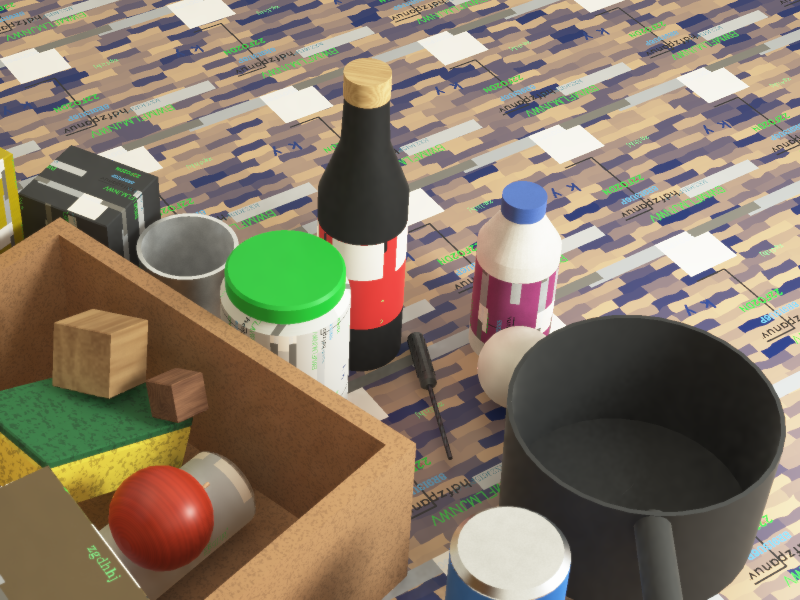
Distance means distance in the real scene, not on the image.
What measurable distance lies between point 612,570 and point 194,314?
297 millimetres

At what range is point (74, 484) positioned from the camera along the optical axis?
1026mm

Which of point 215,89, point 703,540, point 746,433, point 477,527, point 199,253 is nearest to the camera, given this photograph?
point 477,527

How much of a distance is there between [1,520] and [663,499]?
47.4 cm

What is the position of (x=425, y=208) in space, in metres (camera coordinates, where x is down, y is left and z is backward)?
(-0.070, -0.020, -1.357)

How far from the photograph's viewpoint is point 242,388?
3.547ft

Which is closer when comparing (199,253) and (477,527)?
(477,527)

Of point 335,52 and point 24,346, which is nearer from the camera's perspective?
point 24,346

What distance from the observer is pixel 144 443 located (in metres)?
1.057

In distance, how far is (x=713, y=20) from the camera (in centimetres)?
156.7

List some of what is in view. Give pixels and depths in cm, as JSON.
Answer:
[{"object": "bottle", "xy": [515, 266], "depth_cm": 117.0}, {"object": "block", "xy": [100, 353], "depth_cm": 105.2}]

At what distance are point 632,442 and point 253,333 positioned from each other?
27.6 cm

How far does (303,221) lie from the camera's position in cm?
133.9

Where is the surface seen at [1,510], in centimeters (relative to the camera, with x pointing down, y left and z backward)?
(10.0, 19.0, -83.8)

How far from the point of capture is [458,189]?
1375mm

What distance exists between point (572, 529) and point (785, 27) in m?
0.688

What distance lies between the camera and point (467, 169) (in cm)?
139.5

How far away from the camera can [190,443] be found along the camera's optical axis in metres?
1.161
